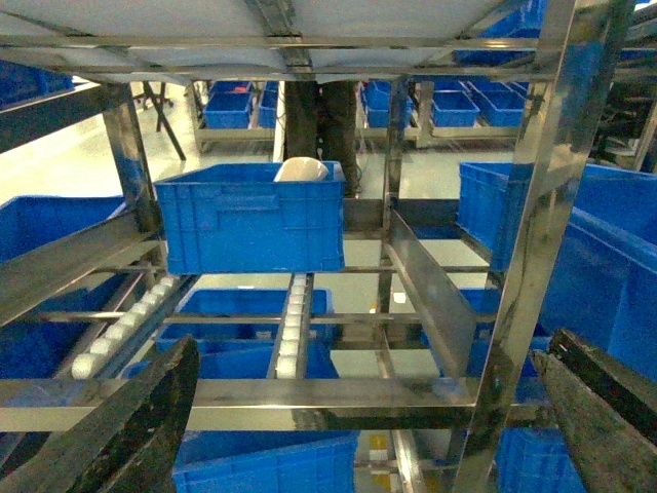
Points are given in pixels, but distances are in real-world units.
So how far is pixel x=468, y=370 from pixel x=370, y=31?
39.0 cm
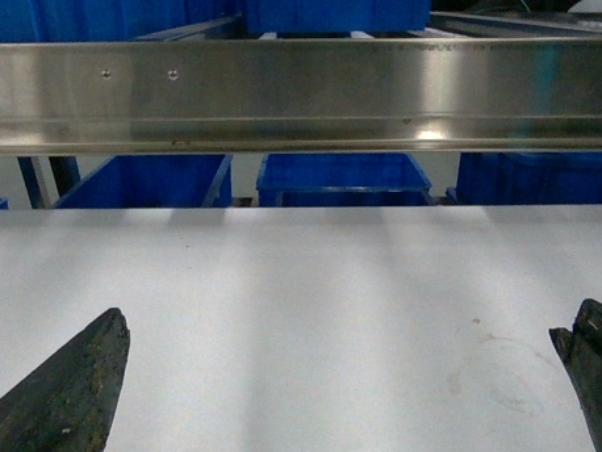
So how far is pixel x=277, y=325 from pixel x=388, y=359?
8.7 cm
